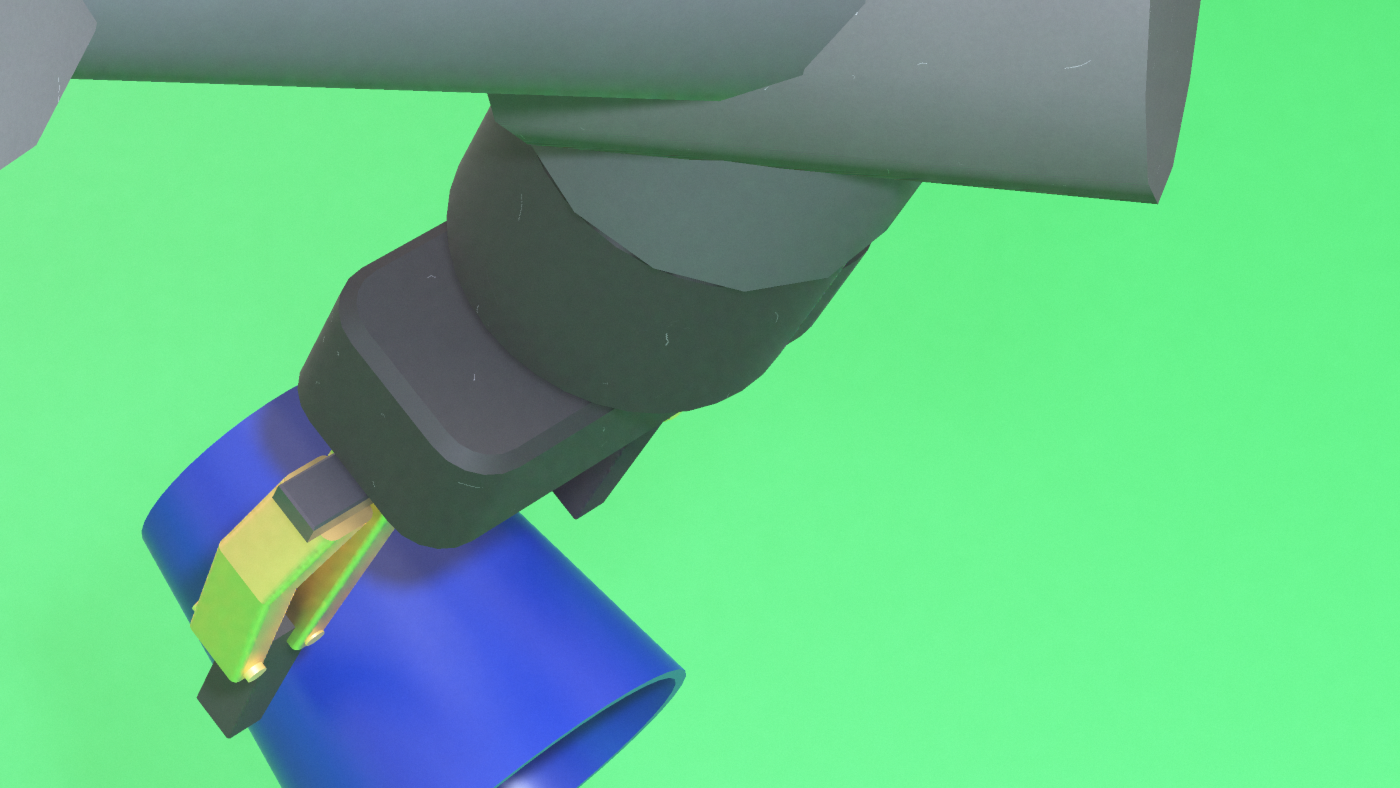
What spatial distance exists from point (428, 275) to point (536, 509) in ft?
3.487

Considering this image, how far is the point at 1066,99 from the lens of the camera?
53.6 cm

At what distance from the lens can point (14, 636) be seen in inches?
61.52

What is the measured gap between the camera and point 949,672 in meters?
1.556

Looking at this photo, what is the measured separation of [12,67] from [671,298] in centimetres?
21.1

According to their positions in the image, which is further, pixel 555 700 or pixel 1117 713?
pixel 1117 713

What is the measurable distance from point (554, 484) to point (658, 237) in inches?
3.53

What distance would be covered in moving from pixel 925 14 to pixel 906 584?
1.123 meters

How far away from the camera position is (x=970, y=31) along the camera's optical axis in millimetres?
533

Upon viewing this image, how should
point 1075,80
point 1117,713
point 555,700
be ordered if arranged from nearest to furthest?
1. point 1075,80
2. point 555,700
3. point 1117,713

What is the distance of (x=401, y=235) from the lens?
211.5 centimetres

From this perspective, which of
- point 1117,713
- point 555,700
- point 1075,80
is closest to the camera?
point 1075,80

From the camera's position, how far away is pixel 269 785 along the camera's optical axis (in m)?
1.435

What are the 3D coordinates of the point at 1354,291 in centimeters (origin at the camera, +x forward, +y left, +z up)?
(206.9, -37.5, 5.9)

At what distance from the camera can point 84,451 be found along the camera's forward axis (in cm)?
177.2

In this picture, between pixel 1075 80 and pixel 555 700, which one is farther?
pixel 555 700

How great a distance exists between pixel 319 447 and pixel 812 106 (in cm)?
26.2

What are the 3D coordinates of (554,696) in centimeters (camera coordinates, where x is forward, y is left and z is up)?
(76.5, 3.1, -6.4)

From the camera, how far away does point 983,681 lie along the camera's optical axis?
154.8 cm

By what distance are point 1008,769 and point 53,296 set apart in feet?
2.431

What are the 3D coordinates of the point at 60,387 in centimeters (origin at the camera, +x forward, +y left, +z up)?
(185.6, 32.9, 0.3)

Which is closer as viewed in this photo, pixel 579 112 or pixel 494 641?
pixel 579 112

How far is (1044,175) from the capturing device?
1.825 ft
